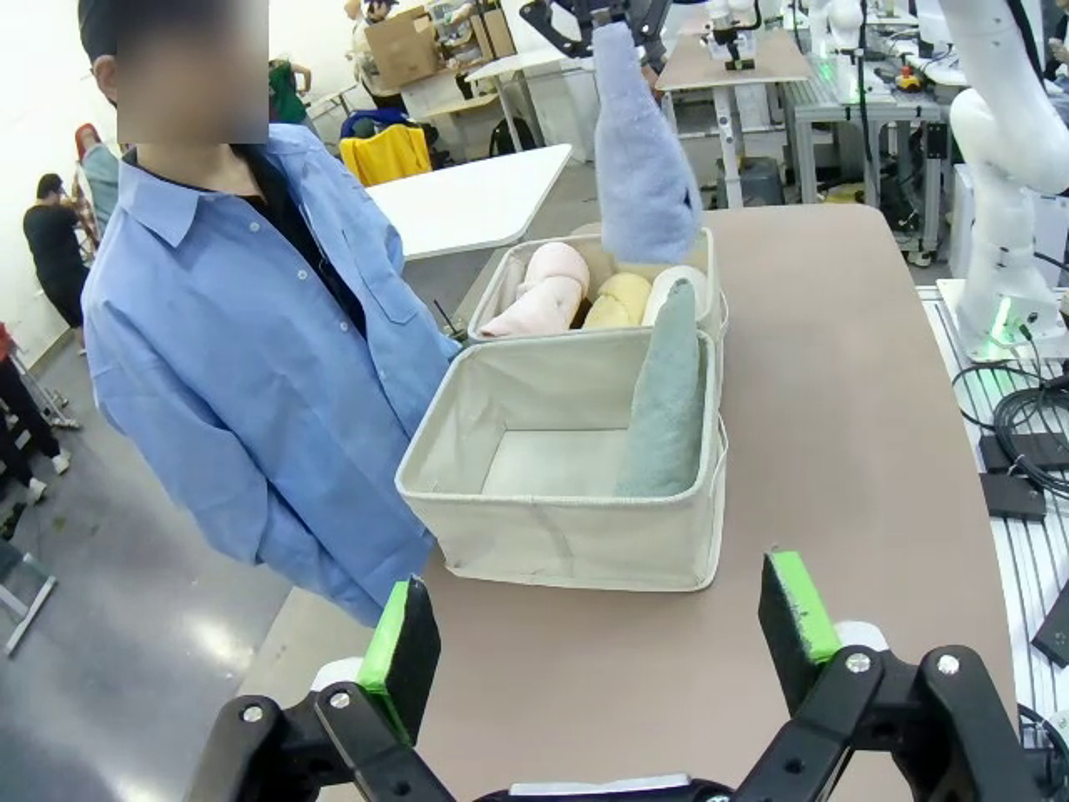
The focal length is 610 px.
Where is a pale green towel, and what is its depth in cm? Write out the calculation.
Pixel: (662, 455)
Endpoints: (637, 385), (701, 398)
Size in pixels = sqrt((701 - 637)^2 + (398 - 385)^2) = 65 px
True size ≈ 6.0 cm
Distance = focal length * true size / size in pixels = 610 * 6.0 / 65 = 56.3 cm
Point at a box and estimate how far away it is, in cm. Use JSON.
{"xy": [403, 45], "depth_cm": 335.6}
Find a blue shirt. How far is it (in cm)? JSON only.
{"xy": [273, 418], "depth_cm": 64.5}
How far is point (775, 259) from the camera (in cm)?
89.2
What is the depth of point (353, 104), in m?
4.115
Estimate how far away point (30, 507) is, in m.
2.753
